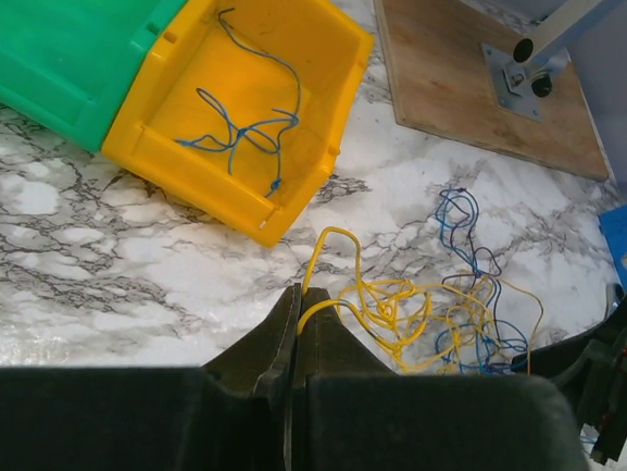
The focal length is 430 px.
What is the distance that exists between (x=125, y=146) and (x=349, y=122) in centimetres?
22.1

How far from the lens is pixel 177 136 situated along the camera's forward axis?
304mm

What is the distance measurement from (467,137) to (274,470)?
483mm

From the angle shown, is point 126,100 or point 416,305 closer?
point 126,100

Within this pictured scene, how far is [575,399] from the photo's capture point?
0.887 feet

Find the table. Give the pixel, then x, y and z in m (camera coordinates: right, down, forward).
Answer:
(63,252), at (-0.144, 0.010, 0.248)

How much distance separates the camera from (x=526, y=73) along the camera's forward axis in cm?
52.9

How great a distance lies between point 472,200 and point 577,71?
20.46 inches

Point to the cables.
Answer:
(464, 318)

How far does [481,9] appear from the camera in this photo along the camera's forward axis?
0.634 metres

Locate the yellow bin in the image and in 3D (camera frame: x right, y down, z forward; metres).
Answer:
(339, 56), at (0.021, -0.143, 0.342)

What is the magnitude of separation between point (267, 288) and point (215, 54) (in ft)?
0.625

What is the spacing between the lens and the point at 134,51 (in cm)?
22.8

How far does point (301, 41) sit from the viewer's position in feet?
1.133

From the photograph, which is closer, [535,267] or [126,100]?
[126,100]

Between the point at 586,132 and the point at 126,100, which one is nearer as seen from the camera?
the point at 126,100

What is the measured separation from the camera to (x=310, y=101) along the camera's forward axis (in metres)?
0.375

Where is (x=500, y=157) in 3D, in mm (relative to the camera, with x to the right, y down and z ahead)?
(235, -98, 528)

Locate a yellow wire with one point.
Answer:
(314, 257)

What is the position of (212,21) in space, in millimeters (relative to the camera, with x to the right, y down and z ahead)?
(-80, -170, 343)

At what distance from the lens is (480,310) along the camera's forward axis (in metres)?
0.418
